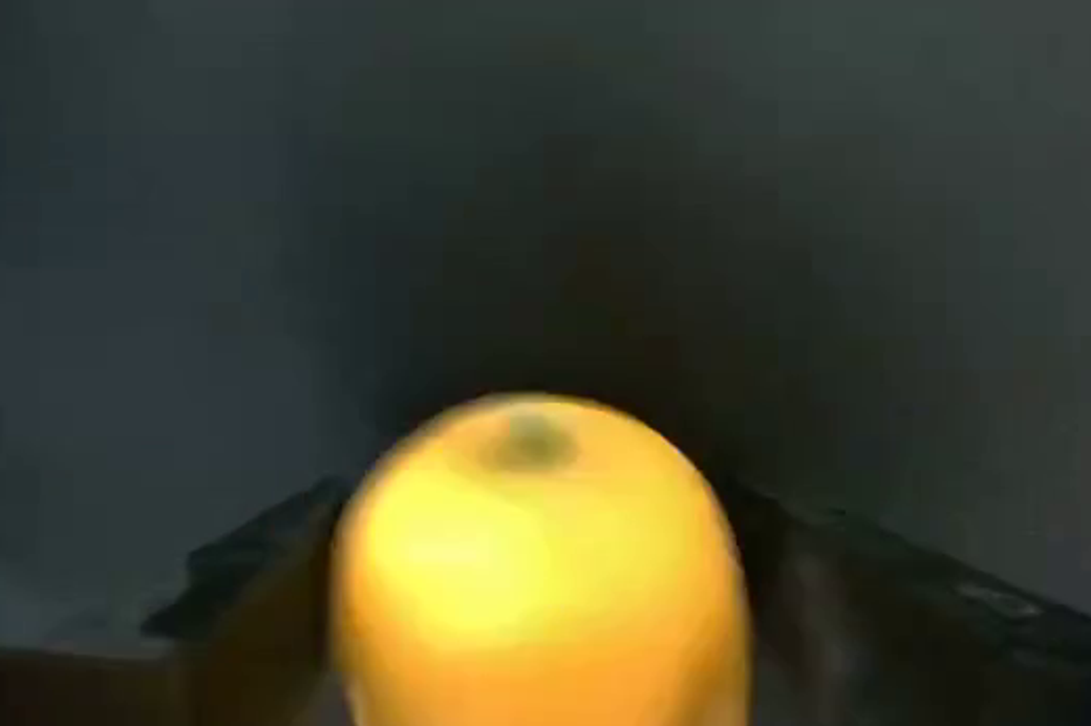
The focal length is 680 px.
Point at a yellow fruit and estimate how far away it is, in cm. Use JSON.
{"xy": [540, 599], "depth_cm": 7.4}
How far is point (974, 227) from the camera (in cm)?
10.1
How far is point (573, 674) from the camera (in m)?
0.073
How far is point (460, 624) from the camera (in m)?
0.075
